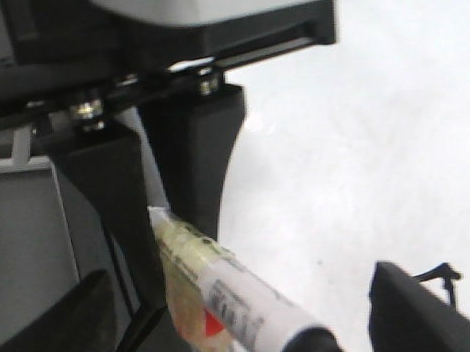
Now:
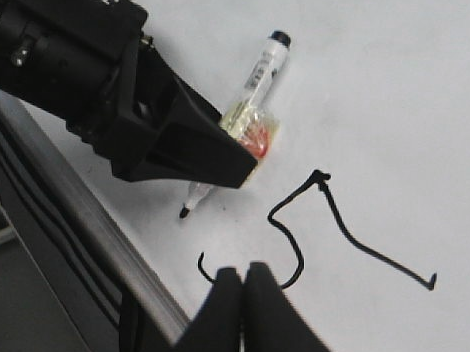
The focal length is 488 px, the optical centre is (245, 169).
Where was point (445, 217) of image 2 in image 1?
out of view
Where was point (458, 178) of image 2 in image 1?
out of view
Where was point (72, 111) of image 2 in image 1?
moved
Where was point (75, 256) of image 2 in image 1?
hidden
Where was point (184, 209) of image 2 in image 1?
hidden
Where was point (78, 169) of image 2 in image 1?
hidden
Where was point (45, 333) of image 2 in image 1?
[40, 272]
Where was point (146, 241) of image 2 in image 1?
hidden
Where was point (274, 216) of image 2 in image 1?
hidden
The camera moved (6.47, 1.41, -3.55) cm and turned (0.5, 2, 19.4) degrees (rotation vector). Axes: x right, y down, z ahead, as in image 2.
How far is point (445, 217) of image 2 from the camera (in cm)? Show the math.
In image 1: out of view, so can't triangulate
Estimated depth ≈ 25.8 cm
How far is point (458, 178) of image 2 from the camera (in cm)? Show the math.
In image 1: out of view, so can't triangulate
Estimated depth ≈ 25.9 cm
